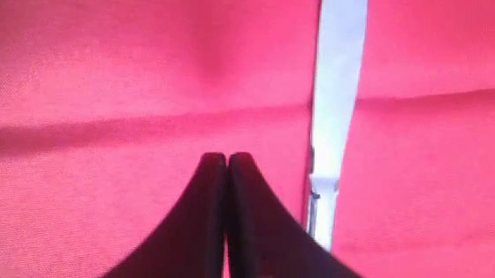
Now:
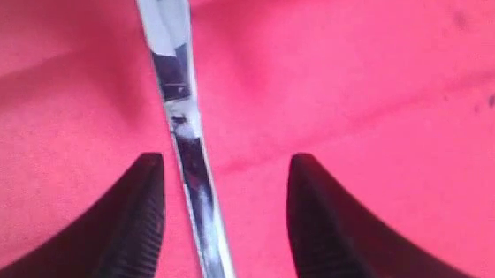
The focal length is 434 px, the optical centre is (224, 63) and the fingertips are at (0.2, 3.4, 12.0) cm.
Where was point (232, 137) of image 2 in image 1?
[356, 222]
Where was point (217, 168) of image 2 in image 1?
[336, 244]
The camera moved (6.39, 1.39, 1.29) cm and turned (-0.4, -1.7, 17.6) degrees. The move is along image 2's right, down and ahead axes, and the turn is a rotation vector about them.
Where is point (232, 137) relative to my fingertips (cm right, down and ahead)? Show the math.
Same point in image 1: (356, 222)
Lens distortion: small
With the camera's turn undone = (356, 222) rotated by (0.4, 1.7, -17.6) degrees = (412, 171)
Shift in x = 412 - 232 = 180 px
Pixels from centre = 412 - 224 = 188 px
Depth = (focal length * move right - pixels from centre * move ahead) / shift = (434 * 6.39 - 188 * 1.29) / 180 = (2773.26 - 242.52) / 180 = 2530.74 / 180 = 14.1 cm
Right of the camera = (x - centre x) * depth / focal length = (232 - 224) * 14.1 / 434 = 0.3 cm
Down from the camera = (y - centre y) * depth / focal length = (137 - 63) * 14.1 / 434 = 2.4 cm
From the fingertips = (right, down, depth) - fingertips = (0.3, 2.4, 14.1) - (0.2, 3.4, 12.0) = (0.1, -1.0, 2.1) cm
Between the fingers? no
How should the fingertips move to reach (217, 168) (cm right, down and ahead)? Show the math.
Same point in image 1: (336, 244)
Lens distortion: small
With the camera's turn undone = (336, 244) rotated by (0.4, 1.7, -17.6) degrees = (399, 198)
Shift in x = 399 - 217 = 182 px
Pixels from centre = 399 - 224 = 175 px
Depth = (focal length * move right - pixels from centre * move ahead) / shift = (434 * 6.39 - 175 * 1.29) / 182 = (2773.26 - 225.75) / 182 = 2547.51 / 182 = 14.0 cm
Right of the camera = (x - centre x) * depth / focal length = (217 - 224) * 14.0 / 434 = -0.2 cm
Down from the camera = (y - centre y) * depth / focal length = (168 - 63) * 14.0 / 434 = 3.4 cm
From the fingertips = (right, down, depth) - fingertips = (-0.2, 3.4, 14.0) - (0.2, 3.4, 12.0) = (-0.4, 0.0, 2.0) cm
Between the fingers? no
